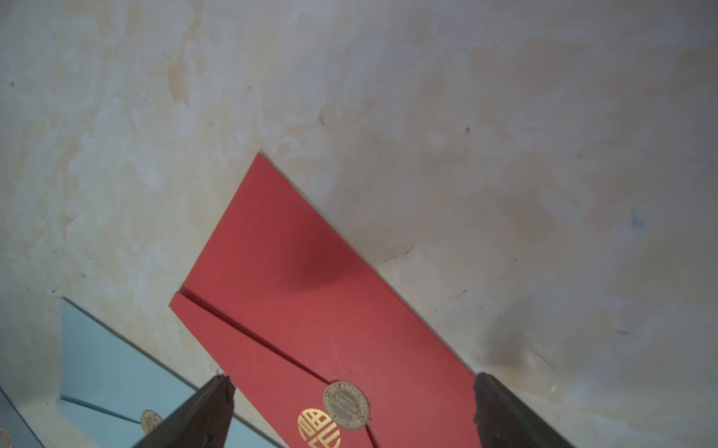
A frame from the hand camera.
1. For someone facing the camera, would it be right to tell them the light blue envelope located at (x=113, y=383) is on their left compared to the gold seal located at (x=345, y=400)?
no
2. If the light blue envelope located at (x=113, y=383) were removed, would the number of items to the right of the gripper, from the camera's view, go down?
no
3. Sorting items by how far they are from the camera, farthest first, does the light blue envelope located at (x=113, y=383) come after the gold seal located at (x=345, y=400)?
no
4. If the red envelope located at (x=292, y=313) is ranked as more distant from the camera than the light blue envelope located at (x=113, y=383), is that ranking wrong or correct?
wrong
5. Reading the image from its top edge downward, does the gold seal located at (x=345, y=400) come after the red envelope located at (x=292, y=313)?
yes
